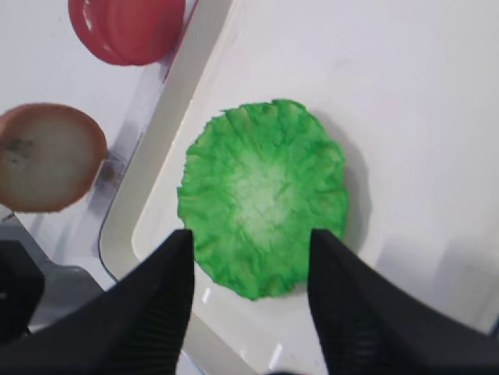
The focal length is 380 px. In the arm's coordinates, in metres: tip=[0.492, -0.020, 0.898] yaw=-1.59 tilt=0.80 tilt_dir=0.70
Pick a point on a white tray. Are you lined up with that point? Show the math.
White tray: at (398, 76)
Spot straight below the gripper: (359, 252)
Error right in the image ≈ 0.026 m
Error up in the image ≈ 0.096 m
Image right, in the arm's axes = (cos(yaw), sin(yaw)) = (cos(-1.59), sin(-1.59)) = (-0.019, -1.000)
Image up, in the arm's axes = (-sin(yaw), cos(yaw)) = (1.000, -0.019)
Move = error right * image right + error up * image up = 0.026 * (-0.019, -1.000) + 0.096 * (1.000, -0.019) = (0.096, -0.028) m
Goal = tip + move = (0.492, -0.020) + (0.096, -0.028) = (0.588, -0.048) m
Distance to move = sqrt(0.096^2 + (-0.028)^2) = 0.100 m
Lined up (within 0.02 m)? 0.100 >= 0.02, so no
